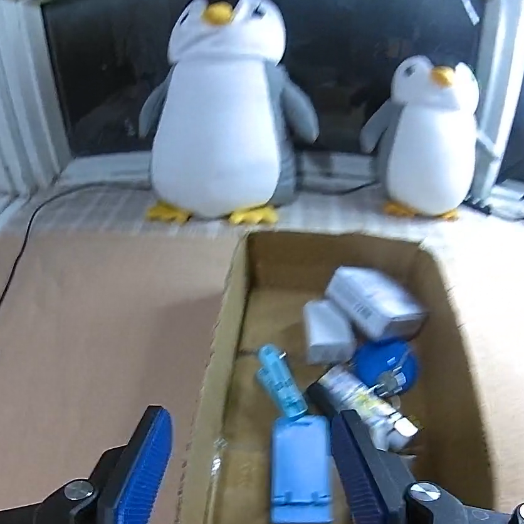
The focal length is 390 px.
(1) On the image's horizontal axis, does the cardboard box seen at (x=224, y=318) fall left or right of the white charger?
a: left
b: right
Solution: a
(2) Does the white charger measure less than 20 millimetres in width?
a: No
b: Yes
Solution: a
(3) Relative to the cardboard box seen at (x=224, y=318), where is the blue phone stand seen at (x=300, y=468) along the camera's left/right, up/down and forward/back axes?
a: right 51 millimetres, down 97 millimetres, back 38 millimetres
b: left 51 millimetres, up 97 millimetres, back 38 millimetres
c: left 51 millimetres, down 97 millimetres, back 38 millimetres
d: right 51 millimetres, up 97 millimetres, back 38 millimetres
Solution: a
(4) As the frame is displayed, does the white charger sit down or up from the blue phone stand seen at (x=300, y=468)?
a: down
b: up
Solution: b
